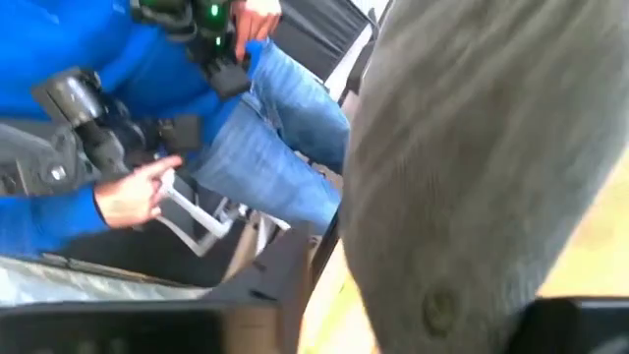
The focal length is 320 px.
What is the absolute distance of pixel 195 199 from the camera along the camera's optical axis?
147.1 centimetres

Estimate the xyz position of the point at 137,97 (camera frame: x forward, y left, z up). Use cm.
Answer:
(57.9, 33.7, 14.7)

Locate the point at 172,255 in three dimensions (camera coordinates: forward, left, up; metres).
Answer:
(2.099, 0.980, -0.517)

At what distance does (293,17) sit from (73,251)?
6.334ft

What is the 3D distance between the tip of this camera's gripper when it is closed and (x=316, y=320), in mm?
193

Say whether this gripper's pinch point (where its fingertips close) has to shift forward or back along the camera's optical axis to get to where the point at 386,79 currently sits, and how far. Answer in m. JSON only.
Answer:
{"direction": "back", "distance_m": 0.038}

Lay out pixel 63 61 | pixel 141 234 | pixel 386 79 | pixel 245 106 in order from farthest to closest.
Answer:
pixel 141 234 > pixel 245 106 > pixel 63 61 > pixel 386 79

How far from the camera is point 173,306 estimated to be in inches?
1.36

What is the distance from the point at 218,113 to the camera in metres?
0.661

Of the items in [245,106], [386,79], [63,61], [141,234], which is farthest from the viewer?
[141,234]

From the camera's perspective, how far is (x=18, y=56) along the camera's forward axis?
43.3cm

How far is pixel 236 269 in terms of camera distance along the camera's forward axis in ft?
7.211

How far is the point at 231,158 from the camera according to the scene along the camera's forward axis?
69.5 cm

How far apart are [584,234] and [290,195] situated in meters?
0.653

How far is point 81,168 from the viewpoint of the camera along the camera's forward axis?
0.416m

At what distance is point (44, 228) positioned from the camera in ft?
1.602

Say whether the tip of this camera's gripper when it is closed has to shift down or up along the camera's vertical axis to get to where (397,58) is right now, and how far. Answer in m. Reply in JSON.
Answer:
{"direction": "up", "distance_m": 0.045}

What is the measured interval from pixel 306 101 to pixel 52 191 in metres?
0.524

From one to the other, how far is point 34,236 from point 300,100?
56.1 centimetres

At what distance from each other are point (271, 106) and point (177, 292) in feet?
6.179

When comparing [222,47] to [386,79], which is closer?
[386,79]

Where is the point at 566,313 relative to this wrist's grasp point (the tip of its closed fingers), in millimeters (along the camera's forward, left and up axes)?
(-74, -17, 3)

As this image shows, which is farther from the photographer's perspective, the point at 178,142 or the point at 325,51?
the point at 325,51

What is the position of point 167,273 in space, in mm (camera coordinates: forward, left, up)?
(2106, 1018, -644)

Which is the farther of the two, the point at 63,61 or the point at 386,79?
the point at 63,61

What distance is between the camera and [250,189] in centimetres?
74.1

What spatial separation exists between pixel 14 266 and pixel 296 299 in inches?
100.05
